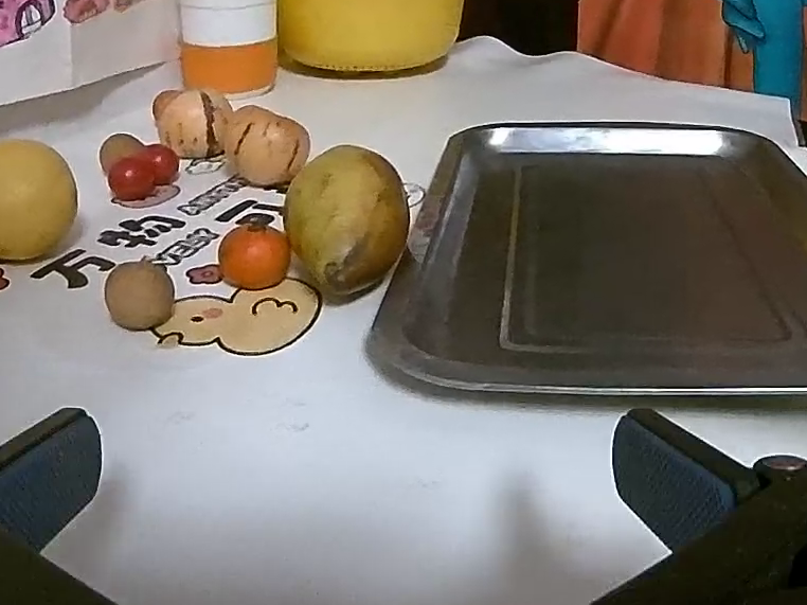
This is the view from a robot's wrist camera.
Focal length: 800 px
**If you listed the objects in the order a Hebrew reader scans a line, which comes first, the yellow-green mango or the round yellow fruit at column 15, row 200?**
the yellow-green mango

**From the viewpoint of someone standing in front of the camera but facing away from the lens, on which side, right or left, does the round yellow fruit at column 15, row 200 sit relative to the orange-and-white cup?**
left

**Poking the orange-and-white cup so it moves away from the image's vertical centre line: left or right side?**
right

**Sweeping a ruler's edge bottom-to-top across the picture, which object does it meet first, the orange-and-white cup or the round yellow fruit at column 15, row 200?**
the round yellow fruit

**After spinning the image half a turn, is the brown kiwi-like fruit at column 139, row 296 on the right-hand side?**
yes

